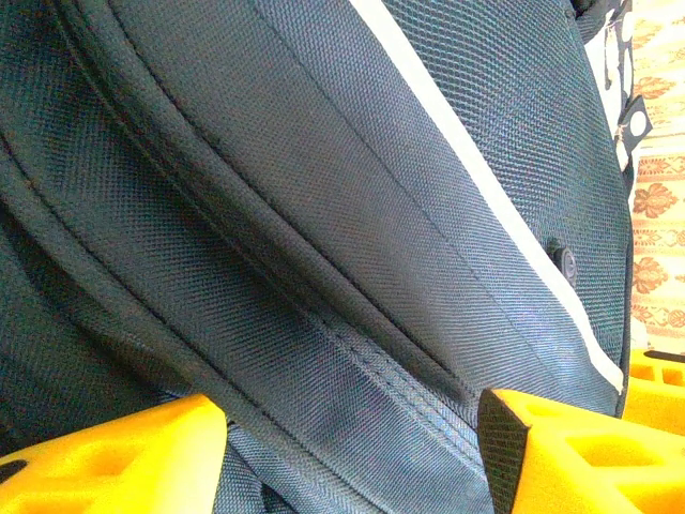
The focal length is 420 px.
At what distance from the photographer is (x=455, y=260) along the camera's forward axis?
0.12 meters

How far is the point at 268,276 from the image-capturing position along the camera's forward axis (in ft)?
0.28

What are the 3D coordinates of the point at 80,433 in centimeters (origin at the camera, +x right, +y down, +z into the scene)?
(-4.6, 3.1, 7.2)

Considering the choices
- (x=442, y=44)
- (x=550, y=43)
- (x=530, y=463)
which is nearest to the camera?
(x=530, y=463)

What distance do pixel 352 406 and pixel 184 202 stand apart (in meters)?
0.06

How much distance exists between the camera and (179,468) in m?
0.07

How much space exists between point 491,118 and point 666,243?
2.584 feet

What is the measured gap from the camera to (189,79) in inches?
2.75

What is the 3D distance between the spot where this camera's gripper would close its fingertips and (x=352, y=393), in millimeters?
4

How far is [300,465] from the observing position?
0.286 ft

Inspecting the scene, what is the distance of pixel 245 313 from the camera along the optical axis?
0.08 m

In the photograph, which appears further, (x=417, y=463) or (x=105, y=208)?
(x=417, y=463)

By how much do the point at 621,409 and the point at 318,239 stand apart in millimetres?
181

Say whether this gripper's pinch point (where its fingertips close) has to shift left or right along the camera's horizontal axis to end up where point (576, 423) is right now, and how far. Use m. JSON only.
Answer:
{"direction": "right", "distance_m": 0.038}

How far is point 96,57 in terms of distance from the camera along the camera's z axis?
0.07 m

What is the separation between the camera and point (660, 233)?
29.20 inches

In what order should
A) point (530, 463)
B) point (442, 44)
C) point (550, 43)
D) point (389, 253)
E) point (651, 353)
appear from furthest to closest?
point (651, 353), point (550, 43), point (442, 44), point (389, 253), point (530, 463)

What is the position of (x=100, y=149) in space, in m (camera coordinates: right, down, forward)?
(-0.042, -0.019, 0.071)

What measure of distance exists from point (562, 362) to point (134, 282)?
0.14m

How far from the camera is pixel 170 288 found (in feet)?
0.25

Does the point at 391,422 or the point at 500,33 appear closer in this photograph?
the point at 391,422

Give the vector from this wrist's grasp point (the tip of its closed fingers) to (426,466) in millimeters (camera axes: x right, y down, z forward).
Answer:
(20, 22, 19)

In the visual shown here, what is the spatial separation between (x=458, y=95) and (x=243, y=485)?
12.4cm

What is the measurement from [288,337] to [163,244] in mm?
31

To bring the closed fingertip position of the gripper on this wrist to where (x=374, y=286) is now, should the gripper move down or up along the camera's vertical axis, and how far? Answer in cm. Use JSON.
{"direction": "up", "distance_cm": 2.8}

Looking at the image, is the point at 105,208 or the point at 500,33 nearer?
the point at 105,208

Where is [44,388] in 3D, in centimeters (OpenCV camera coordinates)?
(-5.3, 2.3, 7.3)
